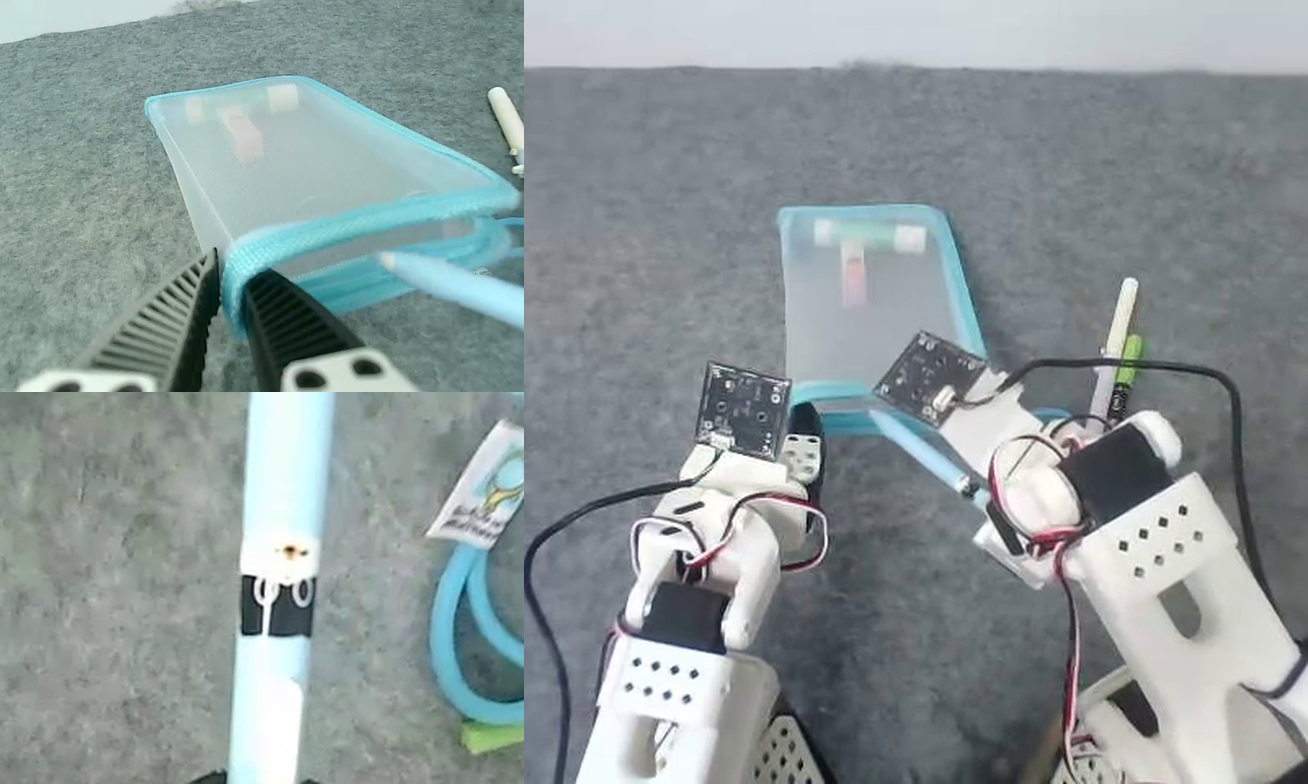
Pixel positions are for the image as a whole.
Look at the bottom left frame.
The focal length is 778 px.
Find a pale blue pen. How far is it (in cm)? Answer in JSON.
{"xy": [284, 526], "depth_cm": 11.4}
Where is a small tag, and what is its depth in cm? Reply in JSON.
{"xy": [489, 486], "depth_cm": 19.2}
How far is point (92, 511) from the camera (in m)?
0.195
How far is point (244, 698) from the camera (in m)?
0.120
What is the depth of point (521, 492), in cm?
19.9
